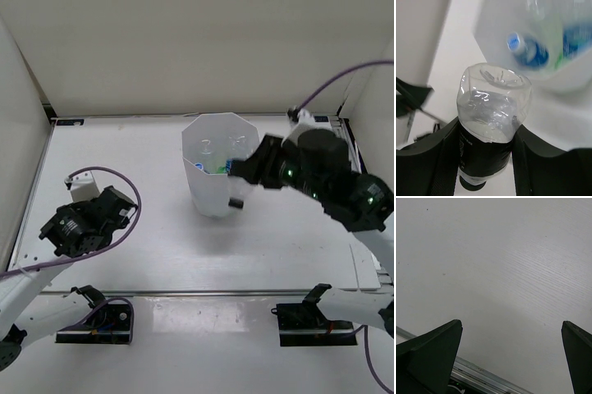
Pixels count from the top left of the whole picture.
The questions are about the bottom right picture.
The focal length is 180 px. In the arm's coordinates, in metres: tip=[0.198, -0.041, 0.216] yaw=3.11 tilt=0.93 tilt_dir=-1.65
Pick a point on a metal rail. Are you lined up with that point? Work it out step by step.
Metal rail: at (488, 378)
Where the gripper would land, going straight down: (508, 317)
Offset right in the image ≈ -0.037 m
Offset up in the image ≈ -0.121 m
Image right, in the arm's axes = (cos(yaw), sin(yaw)) = (cos(3.11), sin(3.11)) = (-1.000, 0.032)
Image up, in the arm's axes = (-sin(yaw), cos(yaw)) = (-0.032, -1.000)
Move = offset right * image right + offset up * image up = -0.037 * (-1.000, 0.032) + (-0.121) * (-0.032, -1.000) = (0.041, 0.120) m
New position = tip + move = (0.198, -0.041) + (0.041, 0.120) = (0.239, 0.079) m
Distance to move = sqrt(0.041^2 + 0.120^2) = 0.127 m
Lined up (within 0.02 m)? 0.127 >= 0.02, so no
